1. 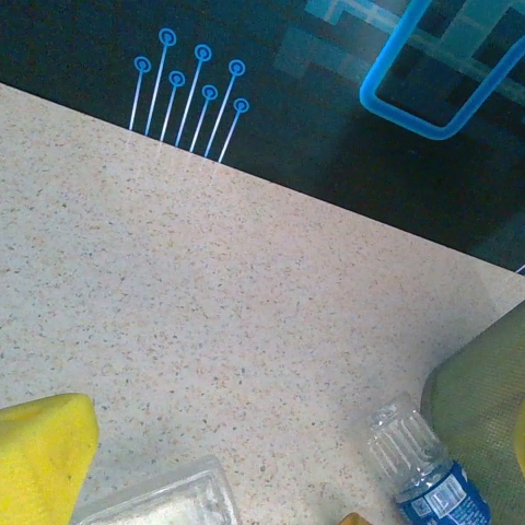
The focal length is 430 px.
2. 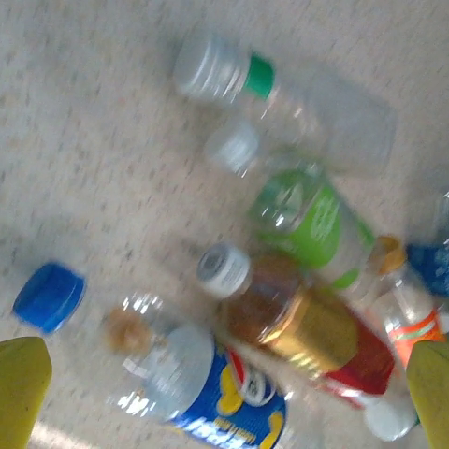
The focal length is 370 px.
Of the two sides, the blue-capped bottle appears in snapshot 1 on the right.
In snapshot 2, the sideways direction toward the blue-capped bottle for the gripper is left.
